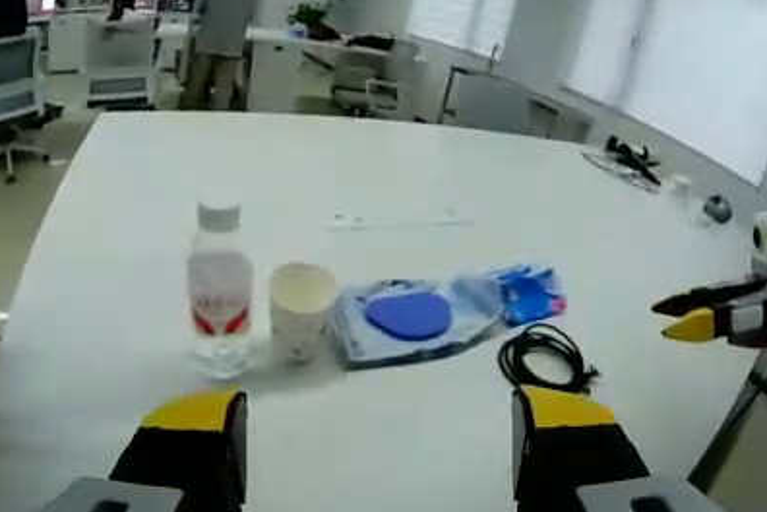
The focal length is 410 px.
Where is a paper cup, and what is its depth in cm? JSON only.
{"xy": [303, 289], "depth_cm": 37.7}
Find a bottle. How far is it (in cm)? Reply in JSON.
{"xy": [217, 270], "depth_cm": 29.2}
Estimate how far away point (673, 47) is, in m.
2.05
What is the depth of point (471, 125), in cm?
187.7
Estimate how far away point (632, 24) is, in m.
2.28
